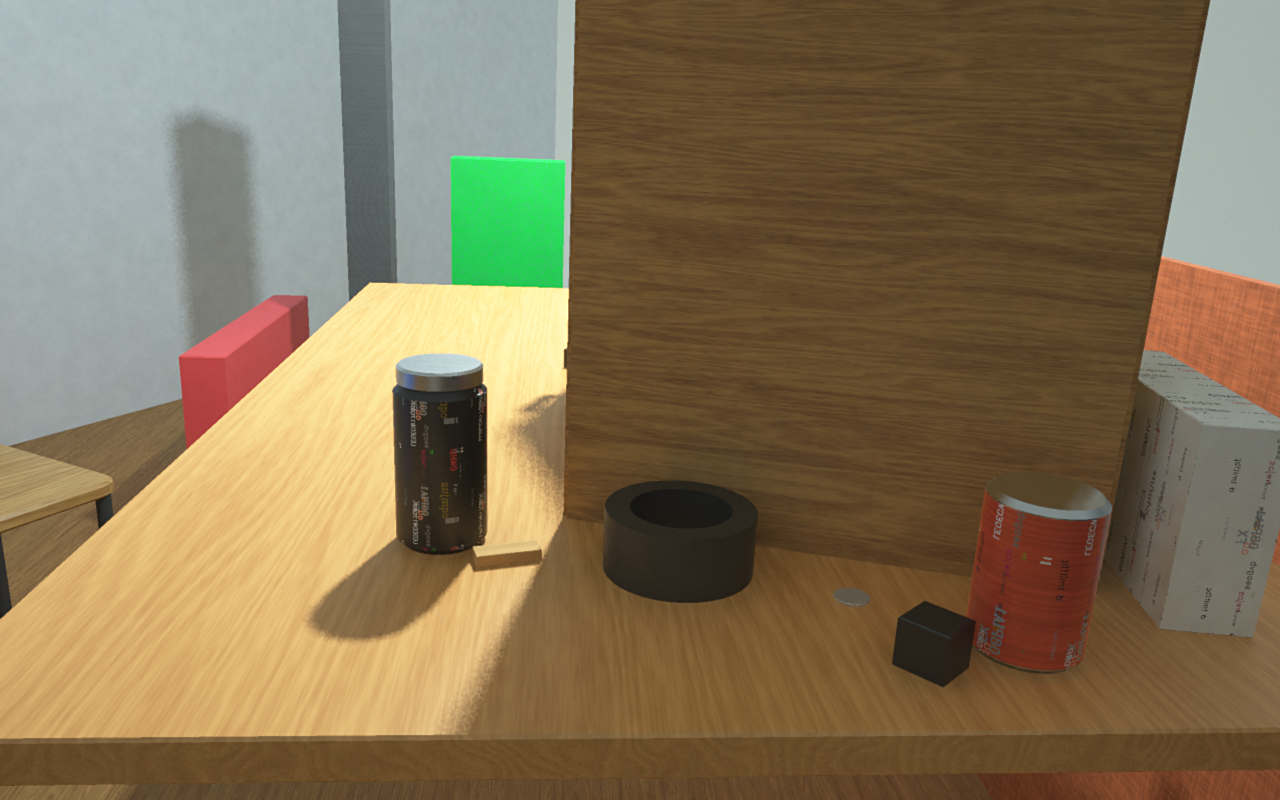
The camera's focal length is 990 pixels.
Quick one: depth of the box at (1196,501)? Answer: 652 mm.
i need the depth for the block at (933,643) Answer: 596 mm.
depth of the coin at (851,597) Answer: 701 mm.
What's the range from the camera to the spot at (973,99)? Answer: 660 mm.
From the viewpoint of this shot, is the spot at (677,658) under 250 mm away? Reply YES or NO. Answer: NO.
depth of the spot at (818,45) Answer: 675 mm.
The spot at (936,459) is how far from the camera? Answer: 729 mm.
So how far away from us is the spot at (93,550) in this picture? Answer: 725 mm.
